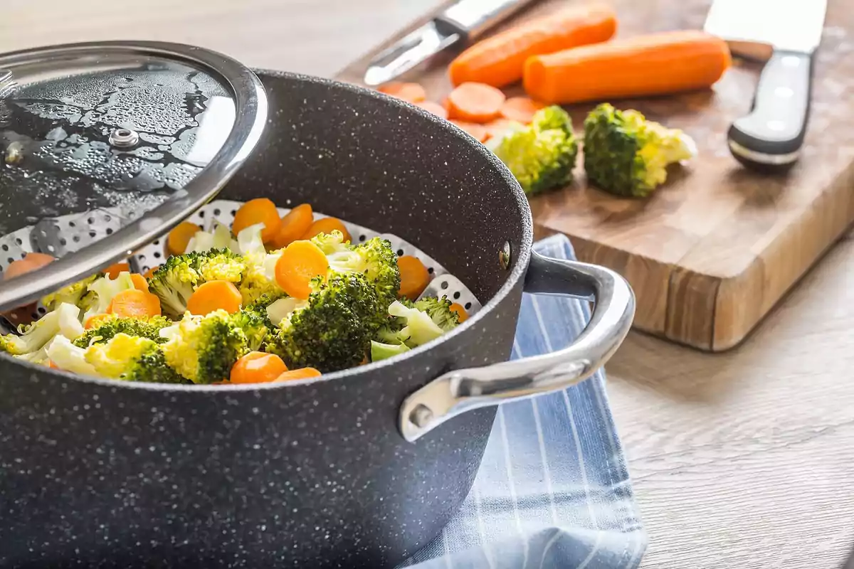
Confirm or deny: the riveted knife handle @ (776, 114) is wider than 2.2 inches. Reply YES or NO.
NO.
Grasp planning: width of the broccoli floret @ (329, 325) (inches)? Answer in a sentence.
The broccoli floret @ (329, 325) has a width of 1.8 inches.
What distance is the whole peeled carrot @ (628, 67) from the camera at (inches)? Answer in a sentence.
Seen from the camera, the whole peeled carrot @ (628, 67) lies at a depth of 36.7 inches.
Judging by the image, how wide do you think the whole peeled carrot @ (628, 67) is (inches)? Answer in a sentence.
Width-wise, the whole peeled carrot @ (628, 67) comes in at 1.4 inches.
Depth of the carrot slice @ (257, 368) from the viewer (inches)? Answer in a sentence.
The estimated depth of the carrot slice @ (257, 368) from the camera is 22.3 inches.
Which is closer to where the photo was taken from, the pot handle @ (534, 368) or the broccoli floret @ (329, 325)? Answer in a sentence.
In this photo, of the pot handle @ (534, 368) and the broccoli floret @ (329, 325), the one closer to the camera is the pot handle.
